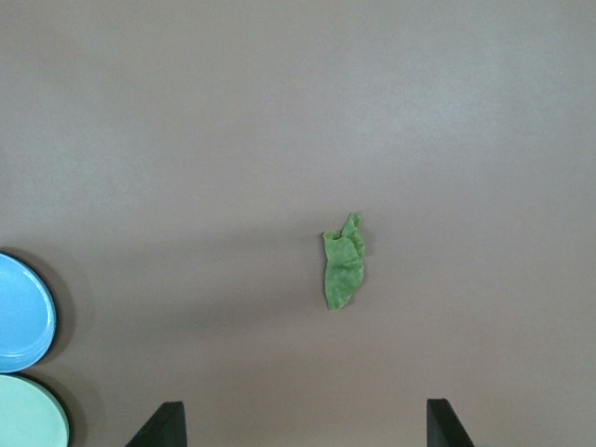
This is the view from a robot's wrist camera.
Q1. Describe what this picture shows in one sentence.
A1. A green leaf lies on a plain greyish-brown surface, with a blue round dish and a pale green one partly in view at the left and two dark gripper fingers at the bottom edge.

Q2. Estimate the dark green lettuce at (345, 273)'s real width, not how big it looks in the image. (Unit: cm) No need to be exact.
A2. For the dark green lettuce at (345, 273), the width is 5 centimeters.

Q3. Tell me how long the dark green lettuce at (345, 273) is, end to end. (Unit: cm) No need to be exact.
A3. End to end, the dark green lettuce at (345, 273) spans about 12 centimeters.

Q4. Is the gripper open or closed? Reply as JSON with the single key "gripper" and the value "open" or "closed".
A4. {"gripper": "open"}

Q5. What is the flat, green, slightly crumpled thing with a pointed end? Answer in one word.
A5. Leaf

